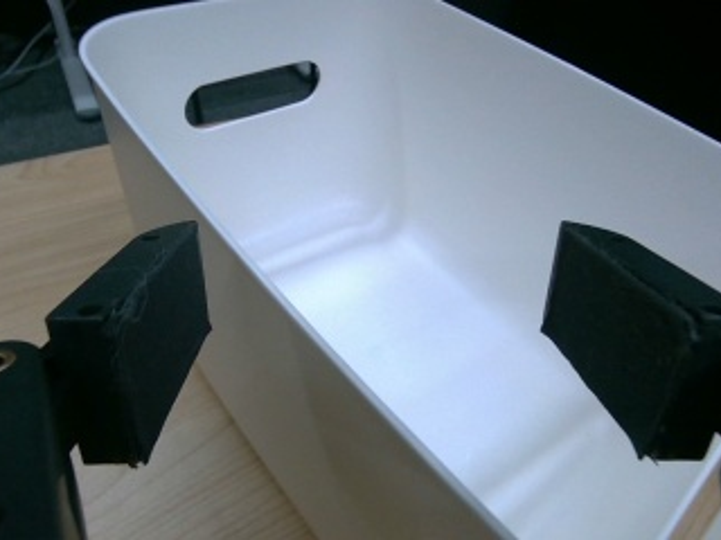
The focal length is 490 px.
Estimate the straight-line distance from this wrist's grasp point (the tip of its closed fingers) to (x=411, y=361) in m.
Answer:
0.17

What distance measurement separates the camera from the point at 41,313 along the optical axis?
0.26 m

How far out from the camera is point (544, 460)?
0.807 feet

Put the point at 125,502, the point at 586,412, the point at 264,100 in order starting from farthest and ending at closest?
the point at 264,100
the point at 586,412
the point at 125,502

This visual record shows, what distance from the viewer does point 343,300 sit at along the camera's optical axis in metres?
0.30

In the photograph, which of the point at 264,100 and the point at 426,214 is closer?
the point at 426,214

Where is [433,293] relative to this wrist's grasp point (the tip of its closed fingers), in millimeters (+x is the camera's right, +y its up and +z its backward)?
(38, -9, -197)

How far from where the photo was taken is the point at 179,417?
23.5 centimetres

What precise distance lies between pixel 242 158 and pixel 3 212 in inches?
6.29

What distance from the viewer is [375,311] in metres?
0.30

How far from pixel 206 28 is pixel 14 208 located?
17.8 cm

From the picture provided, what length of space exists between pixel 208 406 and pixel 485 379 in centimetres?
14.9

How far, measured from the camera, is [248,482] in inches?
8.74

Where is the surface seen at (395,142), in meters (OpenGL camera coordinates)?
(0.024, 0.088, -0.340)

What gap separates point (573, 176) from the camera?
0.26 m

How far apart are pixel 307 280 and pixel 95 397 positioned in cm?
24.2

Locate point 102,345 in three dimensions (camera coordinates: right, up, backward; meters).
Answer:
(-0.036, -0.011, -0.067)

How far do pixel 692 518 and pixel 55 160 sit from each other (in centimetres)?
44.2

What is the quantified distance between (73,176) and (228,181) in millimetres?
131

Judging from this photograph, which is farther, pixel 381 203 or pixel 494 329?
pixel 381 203

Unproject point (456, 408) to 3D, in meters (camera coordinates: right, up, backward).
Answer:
(0.050, -0.073, -0.258)

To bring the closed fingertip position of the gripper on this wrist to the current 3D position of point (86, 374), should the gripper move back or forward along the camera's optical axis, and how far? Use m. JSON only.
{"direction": "back", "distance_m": 0.044}

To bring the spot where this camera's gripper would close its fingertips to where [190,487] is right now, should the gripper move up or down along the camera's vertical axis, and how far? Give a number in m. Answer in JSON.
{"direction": "down", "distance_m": 0.091}

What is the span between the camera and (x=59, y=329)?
2.64 inches

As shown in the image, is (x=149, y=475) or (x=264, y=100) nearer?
(x=149, y=475)

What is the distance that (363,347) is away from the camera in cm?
27.8

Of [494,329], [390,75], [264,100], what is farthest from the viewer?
[264,100]
